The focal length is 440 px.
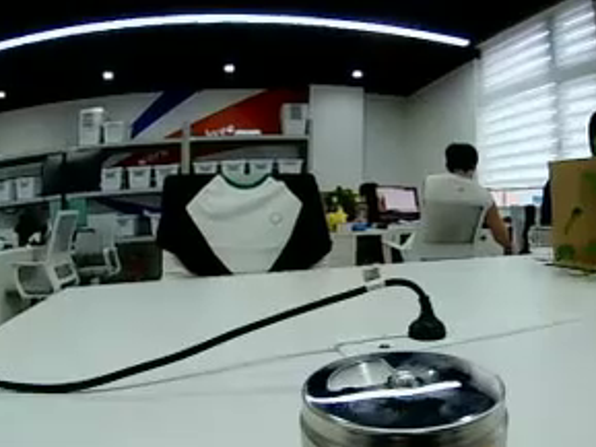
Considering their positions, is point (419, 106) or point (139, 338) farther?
point (419, 106)

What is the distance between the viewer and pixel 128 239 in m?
4.616

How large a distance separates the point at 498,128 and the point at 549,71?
0.827m

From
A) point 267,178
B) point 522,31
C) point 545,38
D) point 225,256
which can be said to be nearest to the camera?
point 225,256

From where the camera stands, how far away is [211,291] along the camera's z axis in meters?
0.757

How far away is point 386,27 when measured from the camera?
11.551 ft

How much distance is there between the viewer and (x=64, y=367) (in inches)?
13.96

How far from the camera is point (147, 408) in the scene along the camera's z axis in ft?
0.905

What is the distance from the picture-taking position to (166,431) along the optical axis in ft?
0.791

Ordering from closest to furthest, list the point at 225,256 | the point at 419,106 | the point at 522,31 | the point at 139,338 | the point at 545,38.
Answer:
1. the point at 139,338
2. the point at 225,256
3. the point at 545,38
4. the point at 522,31
5. the point at 419,106

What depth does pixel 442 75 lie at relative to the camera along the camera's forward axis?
4657mm

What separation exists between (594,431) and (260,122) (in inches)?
200.73

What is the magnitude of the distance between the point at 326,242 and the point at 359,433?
1130 mm

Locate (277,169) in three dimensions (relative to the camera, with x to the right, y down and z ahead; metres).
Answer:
(-0.244, -0.602, 4.888)

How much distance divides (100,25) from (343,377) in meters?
3.979

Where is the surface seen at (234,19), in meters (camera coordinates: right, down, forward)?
(-0.617, -1.696, 3.347)

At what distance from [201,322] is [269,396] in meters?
0.257

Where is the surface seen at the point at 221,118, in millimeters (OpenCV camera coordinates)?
(-940, -1241, 5021)

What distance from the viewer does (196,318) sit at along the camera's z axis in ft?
1.799

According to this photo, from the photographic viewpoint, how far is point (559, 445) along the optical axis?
175 mm

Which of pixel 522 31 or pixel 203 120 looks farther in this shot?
pixel 203 120

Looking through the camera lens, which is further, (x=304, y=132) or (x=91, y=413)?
(x=304, y=132)

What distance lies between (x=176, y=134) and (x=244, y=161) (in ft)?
3.028
